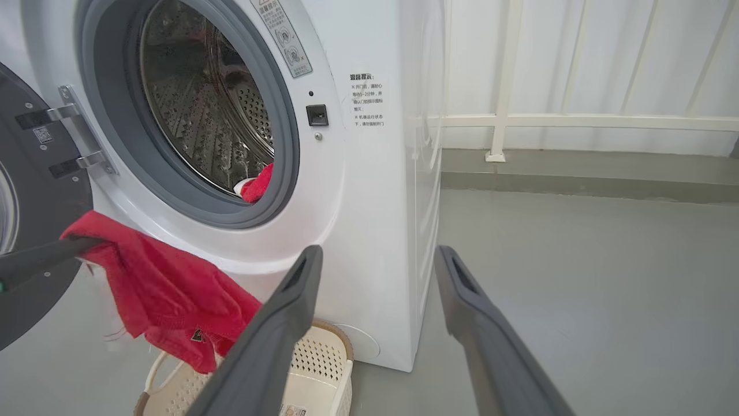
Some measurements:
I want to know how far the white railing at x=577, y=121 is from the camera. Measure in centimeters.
I'd say 101.3 cm.
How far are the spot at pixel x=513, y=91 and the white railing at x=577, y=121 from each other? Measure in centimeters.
About 25.9 cm.
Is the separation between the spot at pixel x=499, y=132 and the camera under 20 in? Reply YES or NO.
NO
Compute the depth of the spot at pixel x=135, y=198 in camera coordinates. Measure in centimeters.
The spot at pixel x=135, y=198 sits about 48.8 cm away.
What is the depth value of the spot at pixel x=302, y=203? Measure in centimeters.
It's about 38.3 cm away.
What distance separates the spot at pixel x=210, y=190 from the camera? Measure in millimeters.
I'd say 510 mm.
